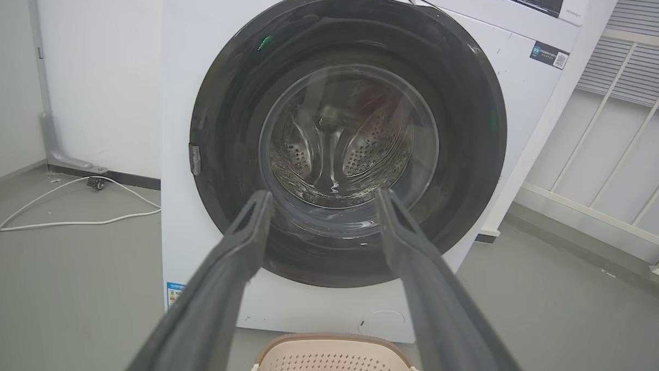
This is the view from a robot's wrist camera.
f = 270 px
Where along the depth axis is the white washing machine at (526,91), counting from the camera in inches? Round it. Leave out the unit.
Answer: 16
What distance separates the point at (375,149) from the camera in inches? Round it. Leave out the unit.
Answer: 20
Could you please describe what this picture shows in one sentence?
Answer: A gripper's two dark fingers point toward the round door of a white front-loading washing machine, with a light-coloured perforated basket on the floor in front of it.
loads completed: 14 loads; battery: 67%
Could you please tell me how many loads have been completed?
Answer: 14 loads
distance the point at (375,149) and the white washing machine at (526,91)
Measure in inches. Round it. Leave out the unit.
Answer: 10
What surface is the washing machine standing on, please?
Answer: A smooth grey floor
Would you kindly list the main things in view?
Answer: Washing machine, perforated basket, white cable, white railing, gripper fingers
